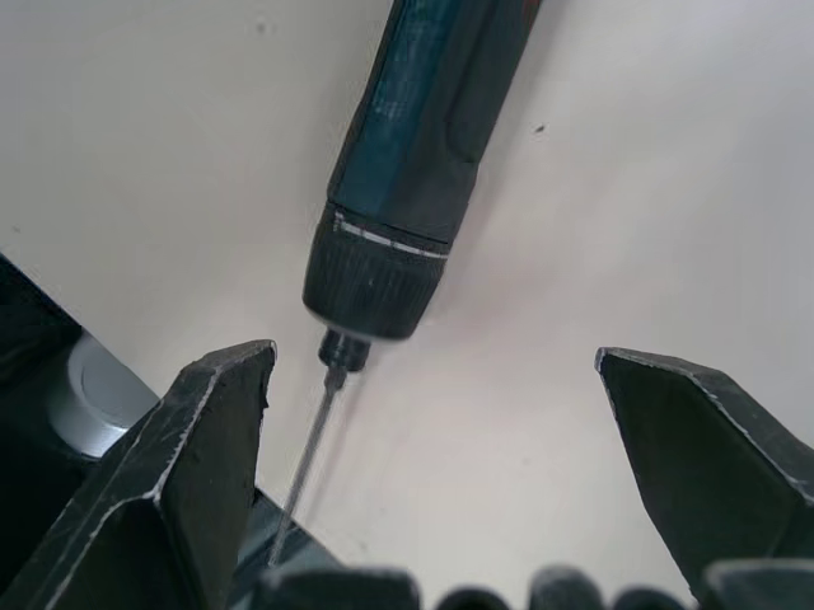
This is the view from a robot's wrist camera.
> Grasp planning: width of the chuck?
1.4 cm
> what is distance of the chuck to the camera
15.1 cm
